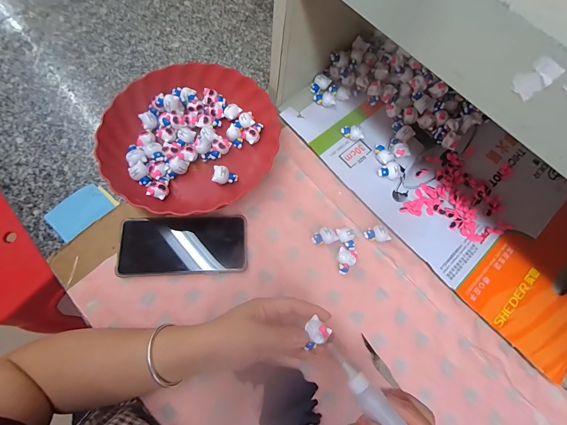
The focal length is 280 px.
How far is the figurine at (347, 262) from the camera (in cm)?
39.3
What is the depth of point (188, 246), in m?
0.380
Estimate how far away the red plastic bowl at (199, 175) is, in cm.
41.8
